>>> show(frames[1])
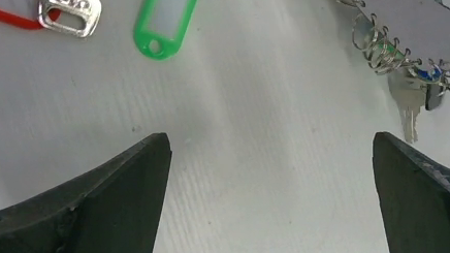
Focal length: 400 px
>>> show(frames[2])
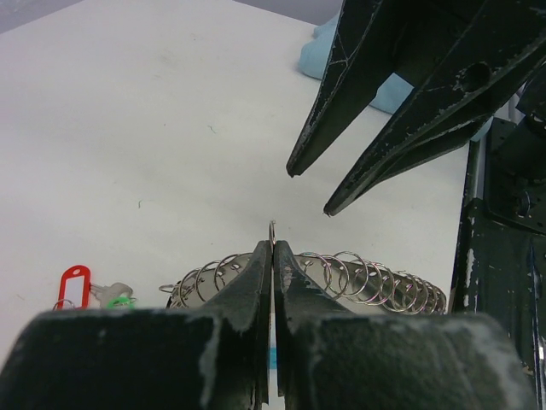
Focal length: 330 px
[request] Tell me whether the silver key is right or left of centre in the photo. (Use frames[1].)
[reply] right
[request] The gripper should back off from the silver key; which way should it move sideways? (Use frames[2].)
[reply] right
